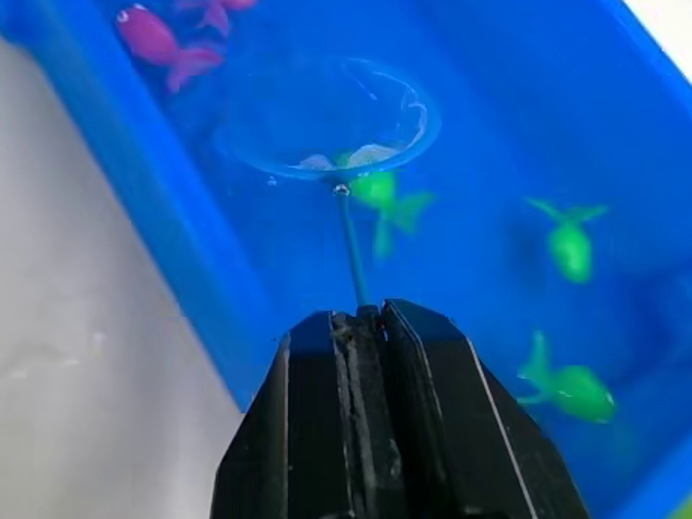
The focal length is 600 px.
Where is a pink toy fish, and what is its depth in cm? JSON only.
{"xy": [151, 42], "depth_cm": 22.0}
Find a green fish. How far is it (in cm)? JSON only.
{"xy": [570, 386], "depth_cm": 21.8}
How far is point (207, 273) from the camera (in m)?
0.142
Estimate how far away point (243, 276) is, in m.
0.139
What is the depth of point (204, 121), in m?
0.218
